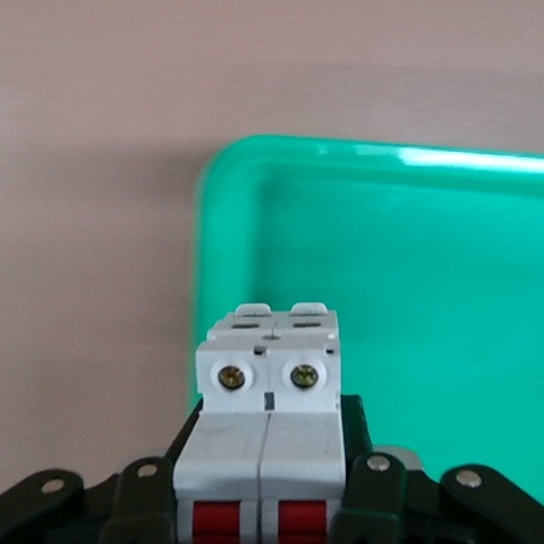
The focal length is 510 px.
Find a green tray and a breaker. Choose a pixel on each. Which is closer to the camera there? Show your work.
Green tray: pixel (494, 300), depth ≈ 30.2 cm
Breaker: pixel (271, 424), depth ≈ 12.1 cm
Comparison: 12.1 < 30.2
Closer to the camera: breaker
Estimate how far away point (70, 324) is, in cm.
32.8
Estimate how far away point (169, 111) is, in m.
0.300
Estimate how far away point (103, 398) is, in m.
0.335
